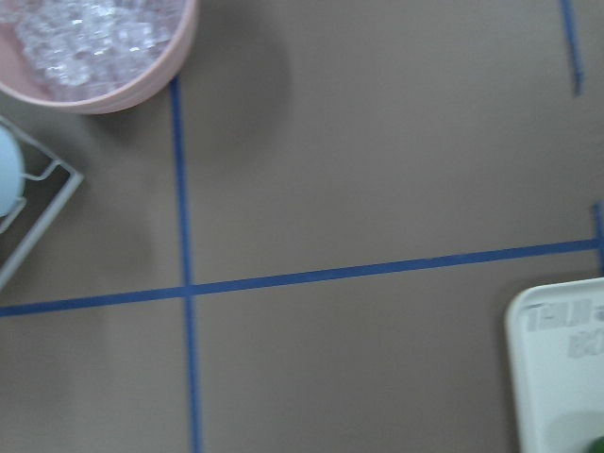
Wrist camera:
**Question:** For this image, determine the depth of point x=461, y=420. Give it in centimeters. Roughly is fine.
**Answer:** 41 cm

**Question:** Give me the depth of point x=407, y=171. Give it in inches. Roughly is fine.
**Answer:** 17 in

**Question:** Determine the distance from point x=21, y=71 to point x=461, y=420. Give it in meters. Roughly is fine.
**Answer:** 0.50 m

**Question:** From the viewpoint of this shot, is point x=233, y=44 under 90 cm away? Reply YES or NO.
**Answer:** YES

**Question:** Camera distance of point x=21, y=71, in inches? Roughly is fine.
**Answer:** 15 in

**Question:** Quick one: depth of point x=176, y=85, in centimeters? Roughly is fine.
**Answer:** 44 cm

